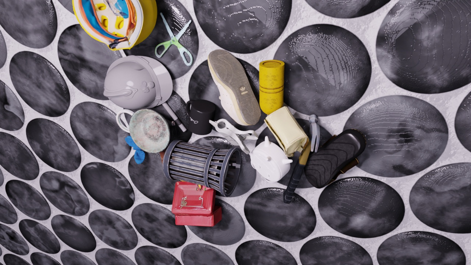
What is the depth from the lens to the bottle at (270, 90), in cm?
96.3
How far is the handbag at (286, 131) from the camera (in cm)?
97.2
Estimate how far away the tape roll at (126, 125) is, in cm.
123.0
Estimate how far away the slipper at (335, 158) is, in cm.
101.6
